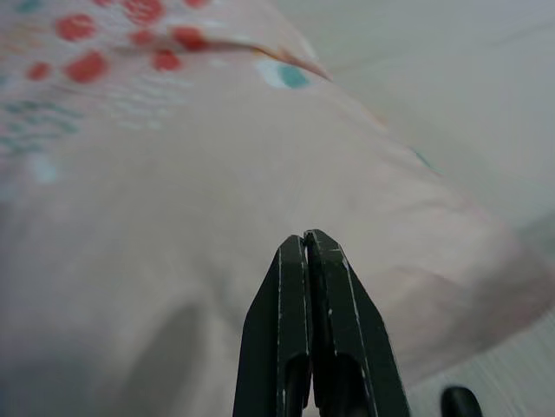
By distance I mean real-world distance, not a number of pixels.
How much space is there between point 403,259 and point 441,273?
27mm

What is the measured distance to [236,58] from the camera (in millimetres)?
288

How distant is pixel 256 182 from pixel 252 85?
91 millimetres

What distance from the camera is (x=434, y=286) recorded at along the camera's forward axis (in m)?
0.220

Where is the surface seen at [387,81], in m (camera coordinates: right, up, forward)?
(0.127, 0.151, 0.427)

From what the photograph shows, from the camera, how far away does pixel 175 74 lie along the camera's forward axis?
27.6cm

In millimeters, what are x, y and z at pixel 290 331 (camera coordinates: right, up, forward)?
(2, -24, 69)

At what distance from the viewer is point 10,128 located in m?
0.262

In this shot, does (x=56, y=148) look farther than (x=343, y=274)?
Yes

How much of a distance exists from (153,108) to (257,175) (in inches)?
3.92

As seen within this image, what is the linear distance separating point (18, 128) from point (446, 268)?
1.035 ft

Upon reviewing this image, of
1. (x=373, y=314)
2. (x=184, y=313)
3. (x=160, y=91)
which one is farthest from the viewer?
(x=160, y=91)

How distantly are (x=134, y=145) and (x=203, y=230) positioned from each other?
85 millimetres

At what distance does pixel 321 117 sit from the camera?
264mm

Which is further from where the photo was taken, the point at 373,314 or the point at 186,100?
the point at 186,100

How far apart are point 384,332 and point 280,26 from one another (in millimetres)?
330

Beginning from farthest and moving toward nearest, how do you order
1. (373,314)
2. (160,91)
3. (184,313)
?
(160,91) → (184,313) → (373,314)

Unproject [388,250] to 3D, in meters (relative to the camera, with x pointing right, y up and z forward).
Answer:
(0.065, -0.027, 0.217)

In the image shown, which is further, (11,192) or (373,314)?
(11,192)

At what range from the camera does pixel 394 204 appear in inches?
9.16

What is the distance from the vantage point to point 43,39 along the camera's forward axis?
0.302m

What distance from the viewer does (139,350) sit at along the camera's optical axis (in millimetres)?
199

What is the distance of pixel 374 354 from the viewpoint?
0.217 ft
